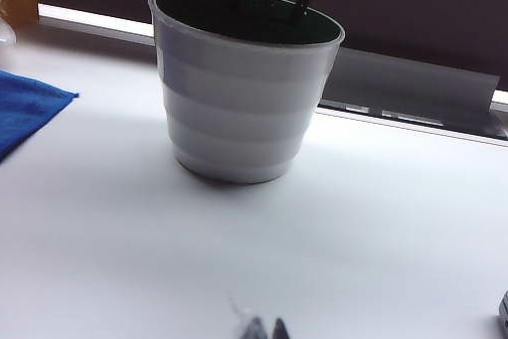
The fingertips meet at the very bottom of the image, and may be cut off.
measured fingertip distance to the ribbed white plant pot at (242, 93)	259 millimeters.
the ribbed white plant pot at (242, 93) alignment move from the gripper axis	Left: 43 millimeters, down: 44 millimeters.
